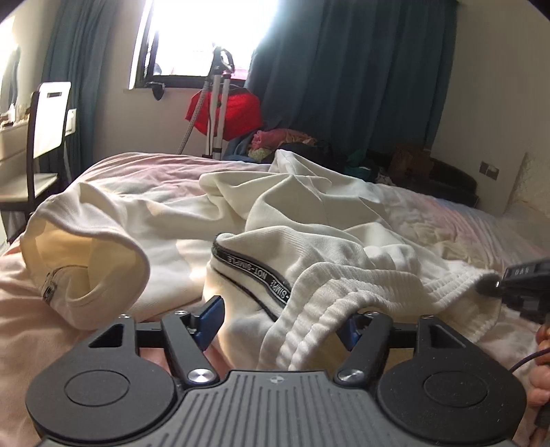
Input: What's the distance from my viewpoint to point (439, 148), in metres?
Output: Maybe 1.771 metres.
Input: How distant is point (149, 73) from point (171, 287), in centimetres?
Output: 185.0 centimetres or so.
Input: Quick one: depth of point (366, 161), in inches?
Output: It's roughly 56.8 inches from the lens.
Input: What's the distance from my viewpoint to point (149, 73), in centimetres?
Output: Roughly 136.1 centimetres from the viewpoint.
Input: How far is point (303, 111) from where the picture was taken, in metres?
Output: It's roughly 1.558 metres from the lens.
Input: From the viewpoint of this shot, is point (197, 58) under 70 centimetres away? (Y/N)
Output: N.
